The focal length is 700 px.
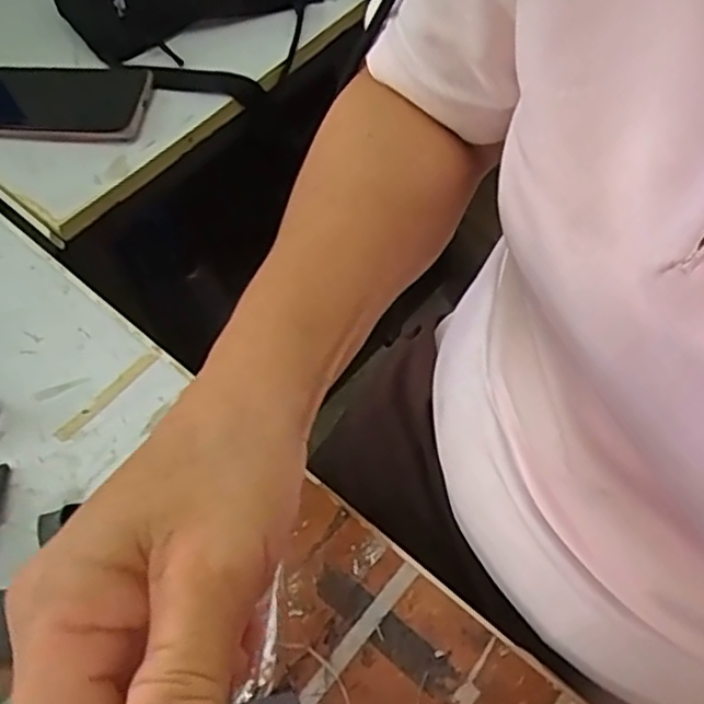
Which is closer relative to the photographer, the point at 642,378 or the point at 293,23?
the point at 642,378

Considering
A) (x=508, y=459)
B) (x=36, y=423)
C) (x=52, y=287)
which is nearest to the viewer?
(x=508, y=459)

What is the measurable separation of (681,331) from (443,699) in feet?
0.74

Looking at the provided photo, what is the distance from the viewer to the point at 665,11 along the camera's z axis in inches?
7.49

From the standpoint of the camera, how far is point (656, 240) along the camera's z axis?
0.21m

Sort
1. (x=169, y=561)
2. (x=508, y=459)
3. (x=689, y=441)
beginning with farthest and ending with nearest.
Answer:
(x=508, y=459)
(x=689, y=441)
(x=169, y=561)

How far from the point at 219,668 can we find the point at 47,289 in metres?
0.40

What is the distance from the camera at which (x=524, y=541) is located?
1.156ft

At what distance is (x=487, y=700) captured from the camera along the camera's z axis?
1.136ft

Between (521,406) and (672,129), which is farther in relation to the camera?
(521,406)

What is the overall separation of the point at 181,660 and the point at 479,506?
0.802ft

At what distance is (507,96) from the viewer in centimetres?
28.8

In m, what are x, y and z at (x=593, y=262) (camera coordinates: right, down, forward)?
(0.082, -0.031, 0.234)

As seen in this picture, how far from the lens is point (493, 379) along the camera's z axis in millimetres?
360

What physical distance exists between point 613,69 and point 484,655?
28.0 cm

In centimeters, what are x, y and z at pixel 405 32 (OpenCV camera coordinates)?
(2.3, -13.8, 29.6)

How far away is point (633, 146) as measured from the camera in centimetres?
21.2

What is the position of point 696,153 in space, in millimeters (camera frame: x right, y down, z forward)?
(100, -57, 196)

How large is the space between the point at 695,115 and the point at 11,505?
40.5 centimetres

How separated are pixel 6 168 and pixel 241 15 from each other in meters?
0.25

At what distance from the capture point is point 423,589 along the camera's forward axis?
37.3cm

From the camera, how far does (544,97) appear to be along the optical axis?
22.6 centimetres

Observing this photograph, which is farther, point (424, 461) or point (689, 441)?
point (424, 461)
